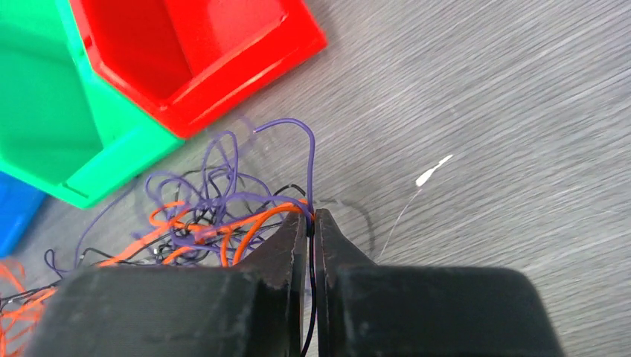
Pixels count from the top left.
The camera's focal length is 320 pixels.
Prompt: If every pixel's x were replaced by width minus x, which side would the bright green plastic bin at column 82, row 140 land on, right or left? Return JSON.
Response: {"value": "right"}

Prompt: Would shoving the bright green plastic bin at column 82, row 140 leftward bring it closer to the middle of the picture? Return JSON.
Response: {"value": "no"}

